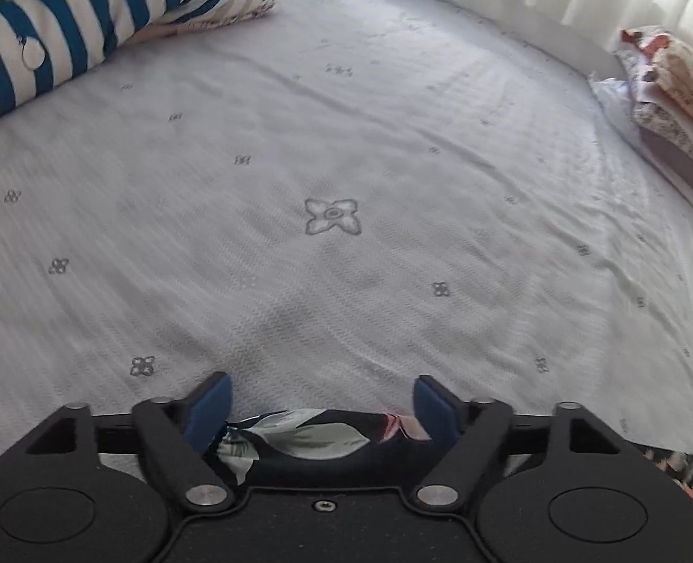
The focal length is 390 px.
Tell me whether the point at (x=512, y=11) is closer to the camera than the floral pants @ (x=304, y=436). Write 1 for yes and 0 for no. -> 0
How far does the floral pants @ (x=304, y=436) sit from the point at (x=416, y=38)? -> 72.5 centimetres.
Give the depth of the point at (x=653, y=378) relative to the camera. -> 24.7 centimetres.
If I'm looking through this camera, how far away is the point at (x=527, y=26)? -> 99.6 centimetres.
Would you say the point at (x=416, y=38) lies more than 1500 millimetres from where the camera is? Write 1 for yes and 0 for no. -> 0
